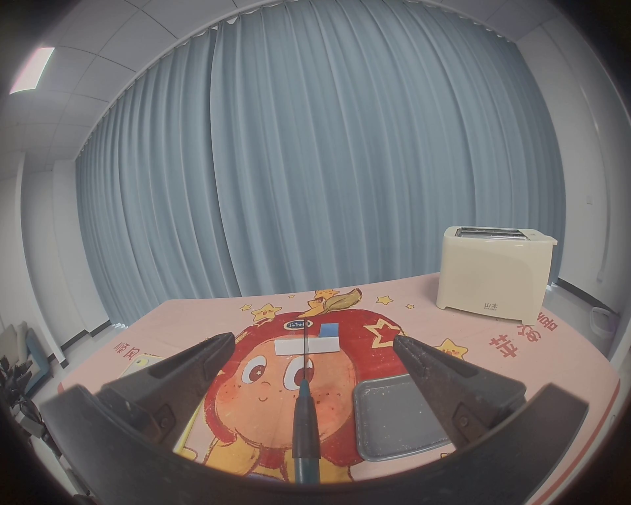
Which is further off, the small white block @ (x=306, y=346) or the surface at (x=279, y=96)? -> surface at (x=279, y=96)
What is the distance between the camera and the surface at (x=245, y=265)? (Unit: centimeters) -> 103.2
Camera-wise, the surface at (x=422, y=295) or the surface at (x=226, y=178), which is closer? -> surface at (x=422, y=295)
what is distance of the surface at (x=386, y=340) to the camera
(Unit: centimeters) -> 27.3
